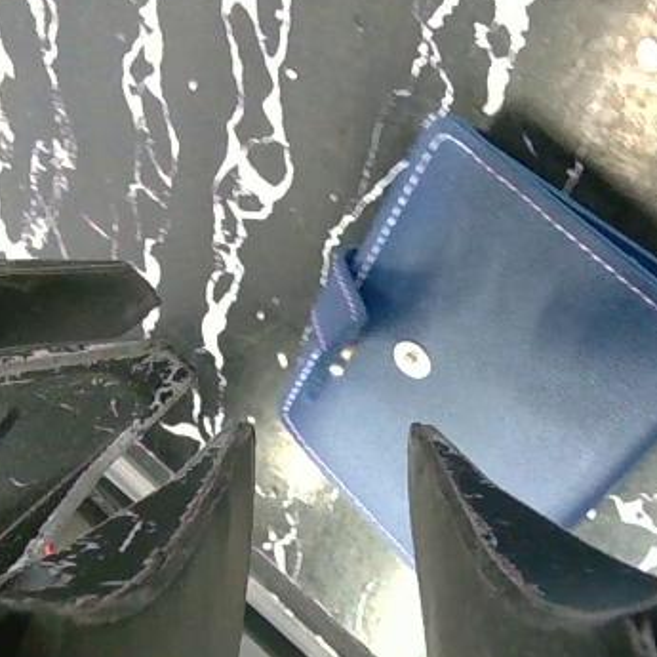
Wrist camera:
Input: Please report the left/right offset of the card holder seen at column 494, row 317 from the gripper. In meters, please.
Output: right: 0.034
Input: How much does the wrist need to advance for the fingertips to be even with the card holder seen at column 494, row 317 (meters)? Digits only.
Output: 0.026
